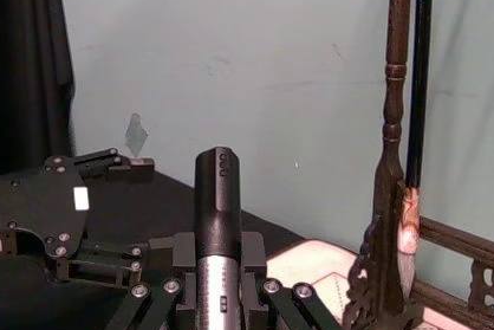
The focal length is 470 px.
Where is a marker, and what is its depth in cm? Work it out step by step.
Pixel: (216, 230)
Opposite edges: (195, 244), (240, 244)
Apparent size = 240 − 195 = 45 px
True size ≈ 1.5 cm
Distance = focal length × true size ÷ apparent size = 470 × 1.5 ÷ 45 = 15.7 cm
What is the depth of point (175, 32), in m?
0.658
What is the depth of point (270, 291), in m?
0.145
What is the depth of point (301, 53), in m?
0.492
